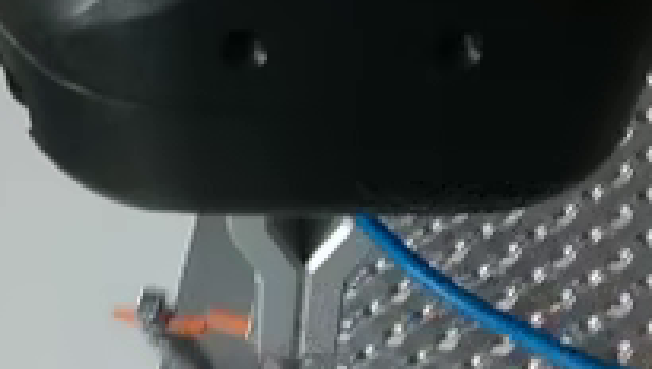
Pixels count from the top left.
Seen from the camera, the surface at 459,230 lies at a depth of 15.7 inches.
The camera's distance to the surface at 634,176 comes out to 15.9 inches.
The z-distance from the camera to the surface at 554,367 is 14.1 inches.
